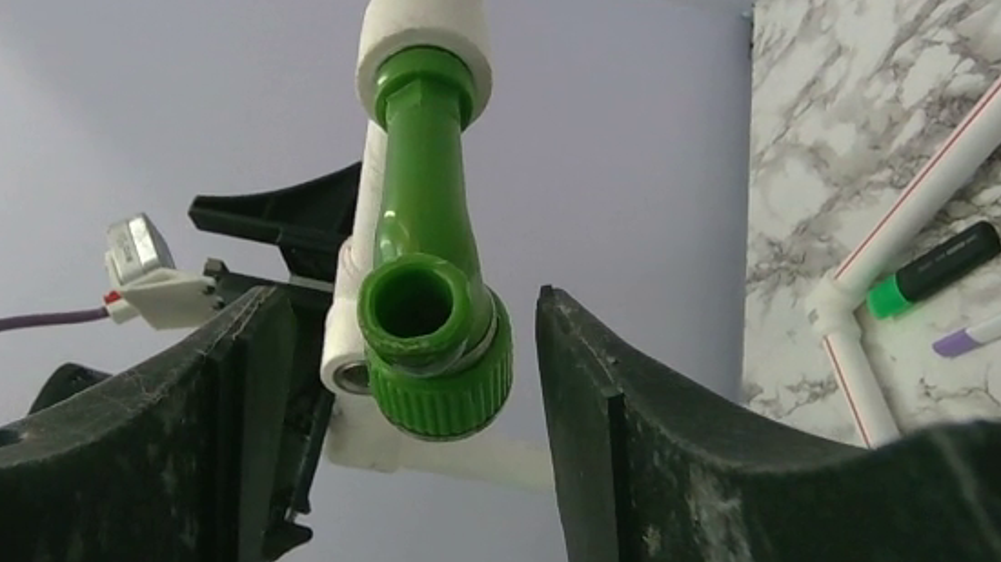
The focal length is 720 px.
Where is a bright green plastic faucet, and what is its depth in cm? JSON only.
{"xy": [435, 328], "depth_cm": 15.2}
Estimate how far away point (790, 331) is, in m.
0.66
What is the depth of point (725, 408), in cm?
8.6
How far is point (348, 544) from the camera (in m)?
0.69
